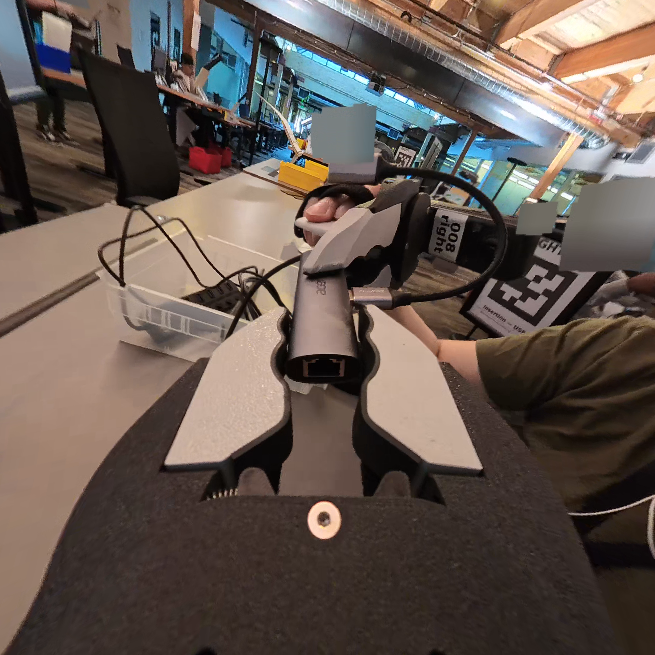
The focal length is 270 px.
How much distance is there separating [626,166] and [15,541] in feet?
25.15

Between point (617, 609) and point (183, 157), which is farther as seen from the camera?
point (183, 157)

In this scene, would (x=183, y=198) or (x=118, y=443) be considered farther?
(x=183, y=198)

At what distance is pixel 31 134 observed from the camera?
2.93m

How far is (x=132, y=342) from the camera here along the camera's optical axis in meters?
0.36

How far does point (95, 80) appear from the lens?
2.992 feet

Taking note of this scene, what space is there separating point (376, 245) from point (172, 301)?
0.820 ft

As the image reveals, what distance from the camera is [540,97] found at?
452.6 centimetres

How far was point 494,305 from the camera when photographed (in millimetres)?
798

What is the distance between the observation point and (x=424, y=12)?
4.20 meters

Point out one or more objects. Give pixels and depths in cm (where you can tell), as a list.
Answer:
- grey hub [320,320]: 11.5 cm
- grey table [63,372]: 30.7 cm
- black braided cable [504,235]
- clear bin [166,315]

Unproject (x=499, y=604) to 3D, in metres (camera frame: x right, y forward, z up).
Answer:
(0.025, 0.041, -0.041)

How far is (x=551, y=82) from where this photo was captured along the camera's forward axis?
4362mm

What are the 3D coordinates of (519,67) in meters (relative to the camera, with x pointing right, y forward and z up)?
(3.053, 4.372, 4.139)

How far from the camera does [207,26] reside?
4.88m

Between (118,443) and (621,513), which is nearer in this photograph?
(118,443)

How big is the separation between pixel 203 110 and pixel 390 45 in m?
3.53

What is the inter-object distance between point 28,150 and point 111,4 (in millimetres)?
3976
